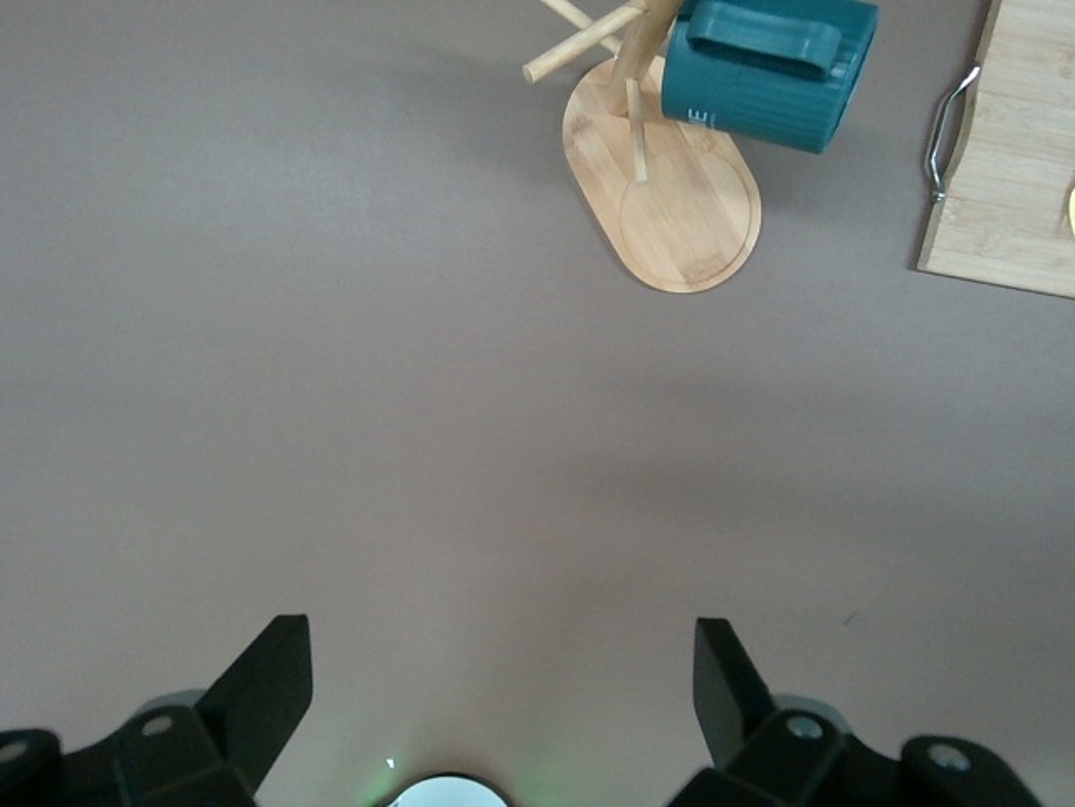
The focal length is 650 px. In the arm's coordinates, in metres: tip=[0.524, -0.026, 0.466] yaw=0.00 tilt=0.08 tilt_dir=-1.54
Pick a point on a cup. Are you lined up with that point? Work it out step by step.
Cup: pixel (763, 69)
Where the gripper would land: (530, 394)
Gap right in the image ≈ 0.130 m
Gap up in the image ≈ 0.204 m
Image right, in the arm's axes = (cos(yaw), sin(yaw)) = (cos(0.00), sin(0.00)) = (1.000, 0.000)
Image up, in the arm's axes = (-sin(yaw), cos(yaw)) = (0.000, 1.000)
Move = gap right * image right + gap up * image up = 0.130 * (1.000, 0.000) + 0.204 * (0.000, 1.000) = (0.130, 0.204) m
Goal = tip + move = (0.524, -0.026) + (0.130, 0.204) = (0.654, 0.178) m
Length of the move = sqrt(0.130^2 + 0.204^2) = 0.242 m
Lined up (within 0.02 m)? 0.242 >= 0.02, so no
